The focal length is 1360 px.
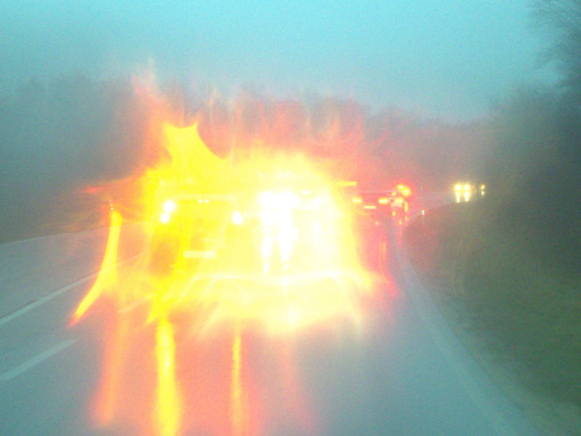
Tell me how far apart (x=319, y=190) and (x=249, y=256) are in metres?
51.5

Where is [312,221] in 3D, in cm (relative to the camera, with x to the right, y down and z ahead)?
(116, 16, 7243)

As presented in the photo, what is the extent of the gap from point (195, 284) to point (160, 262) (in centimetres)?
63

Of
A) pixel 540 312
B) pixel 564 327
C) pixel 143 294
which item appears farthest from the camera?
pixel 143 294

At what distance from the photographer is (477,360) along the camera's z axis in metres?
13.3

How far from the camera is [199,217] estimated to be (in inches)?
827

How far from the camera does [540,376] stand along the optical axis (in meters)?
11.9

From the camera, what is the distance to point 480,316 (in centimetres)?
1769

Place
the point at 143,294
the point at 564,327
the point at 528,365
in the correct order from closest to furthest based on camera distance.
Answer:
the point at 528,365 < the point at 564,327 < the point at 143,294

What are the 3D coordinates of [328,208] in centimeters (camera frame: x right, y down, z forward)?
(203, -51, 7248)

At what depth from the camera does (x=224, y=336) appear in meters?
21.0

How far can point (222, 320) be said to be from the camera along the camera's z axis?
68.9ft

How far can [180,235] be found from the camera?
69.1ft

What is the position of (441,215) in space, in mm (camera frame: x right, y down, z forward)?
(6191, -109, 55750)

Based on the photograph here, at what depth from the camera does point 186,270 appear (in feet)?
68.9

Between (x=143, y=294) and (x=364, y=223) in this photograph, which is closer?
(x=143, y=294)

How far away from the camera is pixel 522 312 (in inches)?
691

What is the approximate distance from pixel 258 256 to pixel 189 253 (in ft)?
3.52

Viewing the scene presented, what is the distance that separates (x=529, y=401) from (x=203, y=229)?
36.6 ft

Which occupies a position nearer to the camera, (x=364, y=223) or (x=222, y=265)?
(x=222, y=265)

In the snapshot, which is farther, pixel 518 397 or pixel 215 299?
pixel 215 299

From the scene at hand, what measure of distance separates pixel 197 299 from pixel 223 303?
15.9 inches

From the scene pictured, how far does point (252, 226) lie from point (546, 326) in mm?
6398
